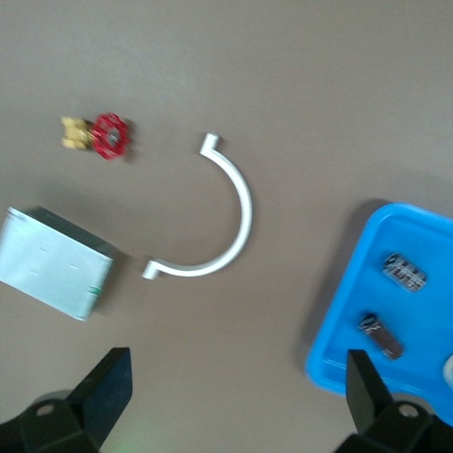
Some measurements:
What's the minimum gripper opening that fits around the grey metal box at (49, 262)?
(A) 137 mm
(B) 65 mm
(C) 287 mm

(A)

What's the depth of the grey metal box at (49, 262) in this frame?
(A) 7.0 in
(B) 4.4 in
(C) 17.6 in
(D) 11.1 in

(C)

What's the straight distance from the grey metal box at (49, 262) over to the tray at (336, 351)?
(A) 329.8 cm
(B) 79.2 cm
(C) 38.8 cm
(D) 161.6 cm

(C)

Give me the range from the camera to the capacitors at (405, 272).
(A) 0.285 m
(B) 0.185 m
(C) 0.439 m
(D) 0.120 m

(C)

